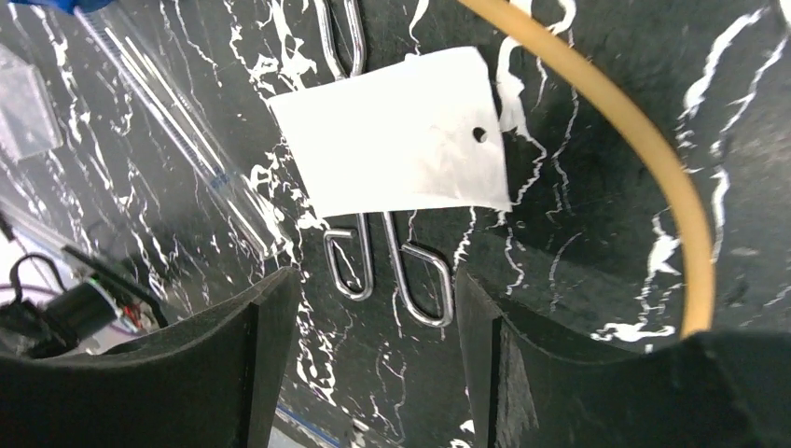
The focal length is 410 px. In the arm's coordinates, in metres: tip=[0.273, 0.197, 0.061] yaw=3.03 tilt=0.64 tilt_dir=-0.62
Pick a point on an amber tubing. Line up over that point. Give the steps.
Amber tubing: pixel (509, 19)
Going straight down, the gripper lands at: (432, 221)
Offset right in the picture ~ 0.025 m
Offset up in the picture ~ 0.083 m
Picture right, in the arm's axes = (cos(yaw), sin(yaw)) = (cos(3.03), sin(3.03)) = (-0.994, 0.111)
Picture up, in the arm's axes = (-sin(yaw), cos(yaw)) = (-0.111, -0.994)
Move = offset right * picture right + offset up * picture up = 0.025 * (-0.994, 0.111) + 0.083 * (-0.111, -0.994) = (-0.034, -0.080) m
Target = tip + move = (0.273, 0.197) + (-0.034, -0.080) = (0.239, 0.117) m
Length of the move = sqrt((-0.034)**2 + (-0.080)**2) = 0.087 m
Lined up before the move (within 0.02 m)? 0.087 >= 0.02, so no
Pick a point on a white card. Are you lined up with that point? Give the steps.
White card: pixel (388, 151)
Going straight down, the gripper lands at: (432, 221)
Offset right in the picture ~ -0.018 m
Offset up in the picture ~ 0.031 m
Picture right, in the arm's axes = (cos(yaw), sin(yaw)) = (cos(3.03), sin(3.03)) = (-0.994, 0.111)
Picture up, in the arm's axes = (-sin(yaw), cos(yaw)) = (-0.111, -0.994)
Move = offset right * picture right + offset up * picture up = -0.018 * (-0.994, 0.111) + 0.031 * (-0.111, -0.994) = (0.014, -0.033) m
Target = tip + move = (0.273, 0.197) + (0.014, -0.033) = (0.287, 0.164) m
Length of the move = sqrt(0.014**2 + (-0.033)**2) = 0.036 m
Lined up (within 0.02 m)? 0.036 >= 0.02, so no
